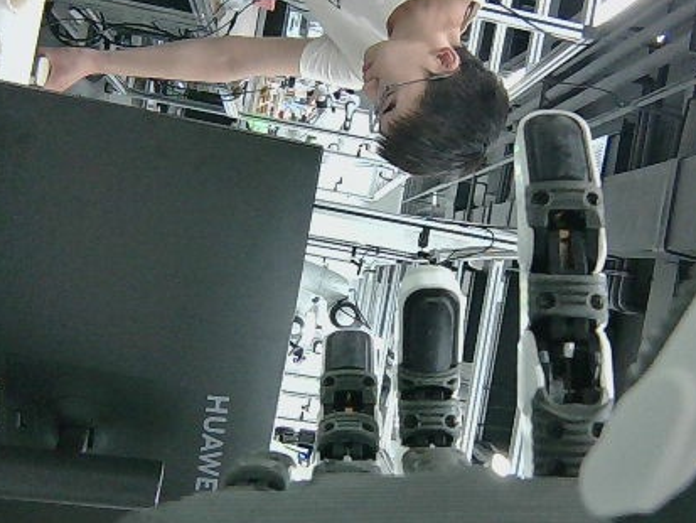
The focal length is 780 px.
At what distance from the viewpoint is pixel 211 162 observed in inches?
22.57

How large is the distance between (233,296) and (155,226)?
0.256 ft

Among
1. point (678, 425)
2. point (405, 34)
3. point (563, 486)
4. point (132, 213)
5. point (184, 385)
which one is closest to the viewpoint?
point (678, 425)

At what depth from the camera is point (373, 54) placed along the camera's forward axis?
1.339 meters

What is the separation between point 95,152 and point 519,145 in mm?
448

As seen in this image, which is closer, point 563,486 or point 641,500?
point 641,500

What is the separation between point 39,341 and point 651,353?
2.018 feet

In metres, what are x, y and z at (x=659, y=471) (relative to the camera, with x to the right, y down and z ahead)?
(0.030, 0.020, 0.073)

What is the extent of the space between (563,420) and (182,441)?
538 millimetres

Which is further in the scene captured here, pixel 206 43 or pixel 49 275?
pixel 206 43

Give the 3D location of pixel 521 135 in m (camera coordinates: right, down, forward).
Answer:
(0.043, -0.031, 0.191)

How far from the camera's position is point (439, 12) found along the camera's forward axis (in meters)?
1.276

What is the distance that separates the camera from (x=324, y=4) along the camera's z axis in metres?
1.400

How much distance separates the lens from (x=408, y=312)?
0.223 metres

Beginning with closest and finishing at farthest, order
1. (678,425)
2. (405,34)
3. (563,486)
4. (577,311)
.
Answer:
(678,425) < (563,486) < (577,311) < (405,34)

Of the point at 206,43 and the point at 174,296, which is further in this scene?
the point at 206,43

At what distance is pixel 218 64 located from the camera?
5.114 ft

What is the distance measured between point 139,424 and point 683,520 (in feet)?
2.052

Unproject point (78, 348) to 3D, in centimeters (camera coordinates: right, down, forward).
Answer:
(-21.4, 6.9, 62.8)

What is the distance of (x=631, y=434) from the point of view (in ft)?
0.258

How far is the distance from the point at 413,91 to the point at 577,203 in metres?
1.139

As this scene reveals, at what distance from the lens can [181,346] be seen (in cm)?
62.4

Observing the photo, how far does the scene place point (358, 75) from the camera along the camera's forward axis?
1.483 meters
